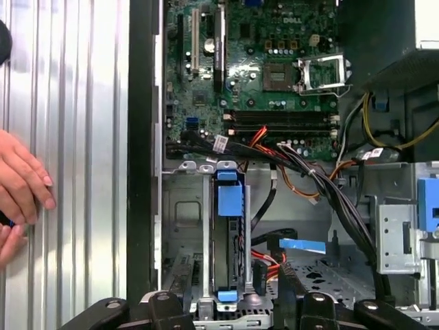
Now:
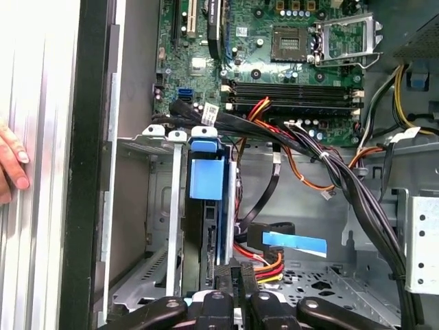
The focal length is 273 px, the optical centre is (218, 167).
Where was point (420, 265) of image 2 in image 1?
[386, 254]
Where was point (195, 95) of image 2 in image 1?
[200, 122]
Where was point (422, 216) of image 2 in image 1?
[386, 219]
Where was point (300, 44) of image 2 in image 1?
[286, 76]
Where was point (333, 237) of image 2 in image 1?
[321, 235]
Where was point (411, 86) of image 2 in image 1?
[375, 108]
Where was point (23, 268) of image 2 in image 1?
[52, 281]
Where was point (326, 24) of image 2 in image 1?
[306, 60]
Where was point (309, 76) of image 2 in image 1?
[294, 103]
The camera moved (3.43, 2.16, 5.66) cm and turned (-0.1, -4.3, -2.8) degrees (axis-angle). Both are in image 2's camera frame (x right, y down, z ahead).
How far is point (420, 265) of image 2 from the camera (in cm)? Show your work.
Match in image 1: (386, 254)
Lens distortion: small
Without the rotation = (386, 254) rotated by (0.1, 4.3, 2.8) degrees = (411, 267)
Disparity in x = 411 - 420 = -9 px, too small to triangulate
Depth ~ 17.0 cm
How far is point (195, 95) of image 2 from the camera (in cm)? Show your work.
Match in image 1: (200, 122)
Lens distortion: small
Without the rotation = (200, 122) rotated by (0.1, 4.3, 2.8) degrees = (223, 121)
Disparity in x = 223 - 195 = 28 px
Pixels from centre = 223 - 218 = 5 px
Depth = (focal length * move right - pixels from centre * move ahead) / disparity = (273 * 3.43 - 5 * 5.66) / 28 = (936.39 - 28.3) / 28 = 908.09 / 28 = 32.4 cm
